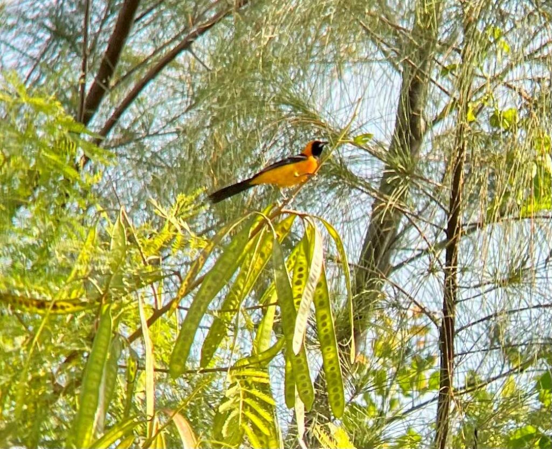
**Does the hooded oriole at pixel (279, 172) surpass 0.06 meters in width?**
No

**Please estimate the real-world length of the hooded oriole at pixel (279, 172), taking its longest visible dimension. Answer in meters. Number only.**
0.21

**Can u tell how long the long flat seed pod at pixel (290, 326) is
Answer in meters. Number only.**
0.18

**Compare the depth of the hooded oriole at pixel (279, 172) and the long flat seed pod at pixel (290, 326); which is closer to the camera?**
long flat seed pod

